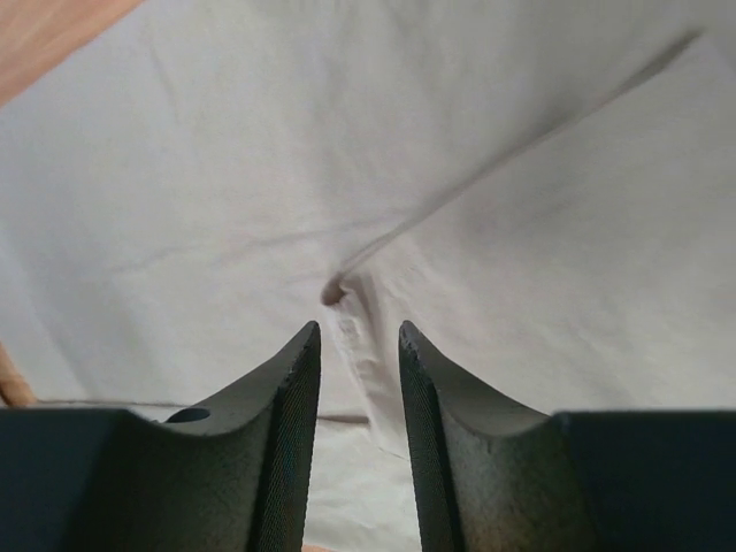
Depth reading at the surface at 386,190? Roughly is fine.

19cm

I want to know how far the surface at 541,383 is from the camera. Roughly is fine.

19cm

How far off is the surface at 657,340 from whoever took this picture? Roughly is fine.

17cm

